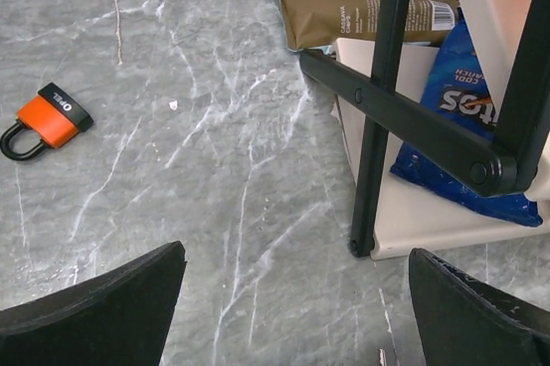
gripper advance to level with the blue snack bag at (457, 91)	29.5 cm.
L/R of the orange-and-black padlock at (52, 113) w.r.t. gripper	Left.
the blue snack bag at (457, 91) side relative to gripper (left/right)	Right.
